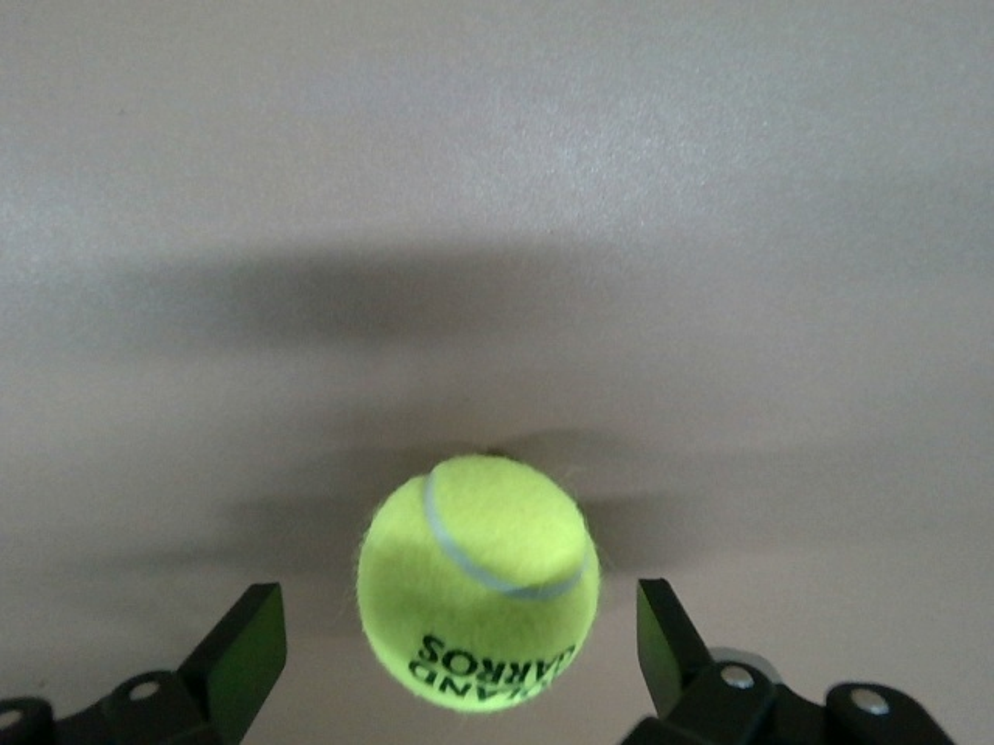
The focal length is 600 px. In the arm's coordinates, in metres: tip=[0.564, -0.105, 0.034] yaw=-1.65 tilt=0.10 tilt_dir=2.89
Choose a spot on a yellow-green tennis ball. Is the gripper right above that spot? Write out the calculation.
Yellow-green tennis ball: at (477, 585)
Going straight down, the gripper lands at: (461, 593)
Error right in the picture ≈ 0.006 m
Error up in the picture ≈ 0.016 m
Picture right, in the arm's axes = (cos(yaw), sin(yaw)) = (cos(-1.65), sin(-1.65)) = (-0.079, -0.997)
Picture up, in the arm's axes = (-sin(yaw), cos(yaw)) = (0.997, -0.079)
Move = error right · picture right + error up · picture up = 0.006 · (-0.079, -0.997) + 0.016 · (0.997, -0.079) = (0.015, -0.007) m
Goal = tip + move = (0.564, -0.105) + (0.015, -0.007) = (0.579, -0.112) m
Length of the move = √(0.015² + (-0.007)²) = 0.017 m
Lined up (within 0.02 m)? 0.017 < 0.02, so yes
